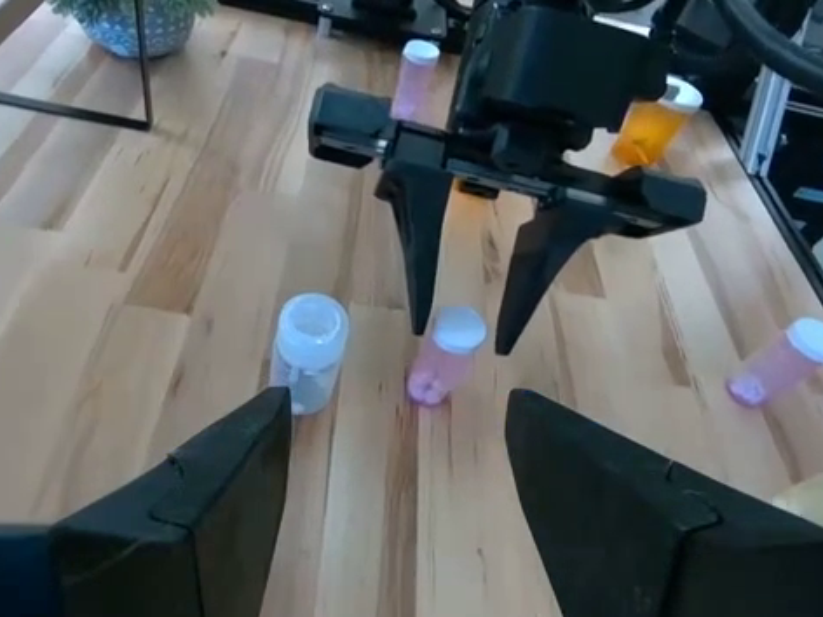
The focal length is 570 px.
Sweeping your gaze from the left side of the picture, which of the white cap seen at (461, 325) or the pink bottle seen at (809, 347) would you notice earlier?
[a] the white cap [b] the pink bottle
a

In a per-half count of items, which half's total, right or left, does the pink bottle seen at (809, 347) not add to?
[a] right [b] left
b

